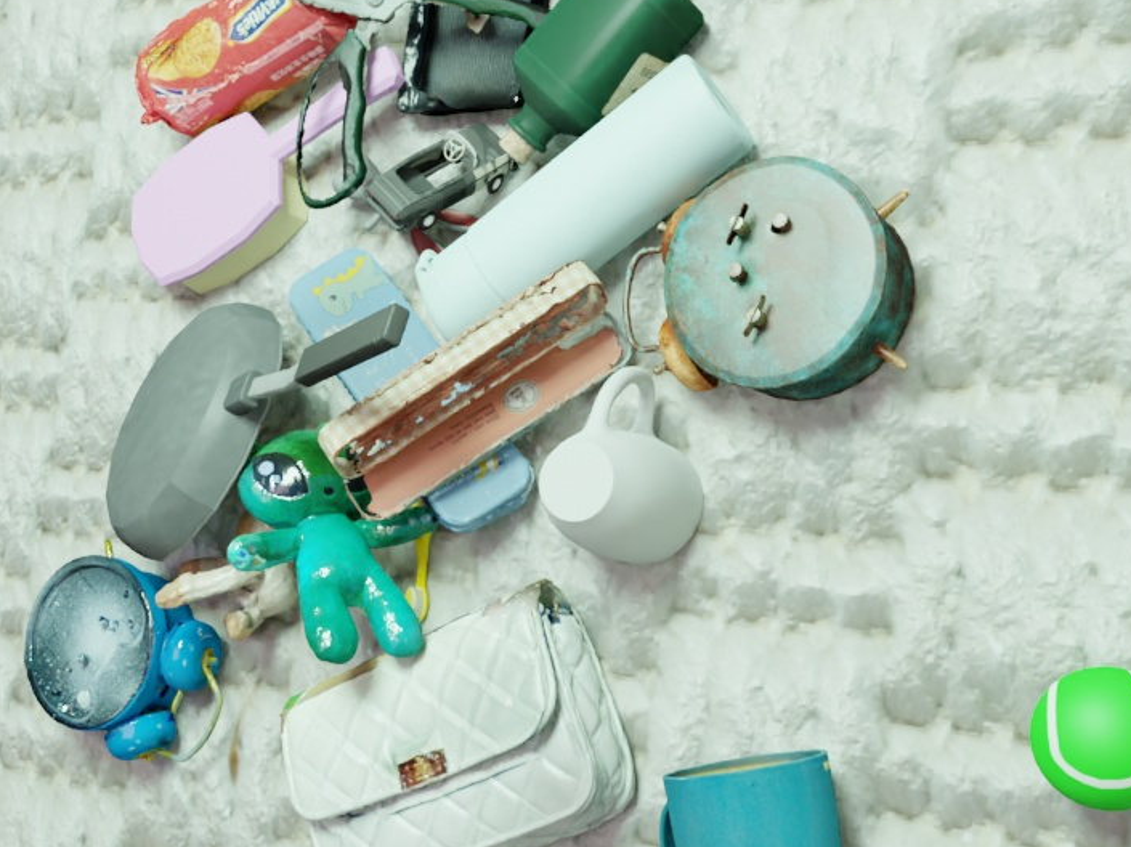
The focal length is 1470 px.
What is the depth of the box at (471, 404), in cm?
83.8
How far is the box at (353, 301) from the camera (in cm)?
89.6
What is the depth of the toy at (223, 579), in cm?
93.4
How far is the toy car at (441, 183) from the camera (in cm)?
89.6
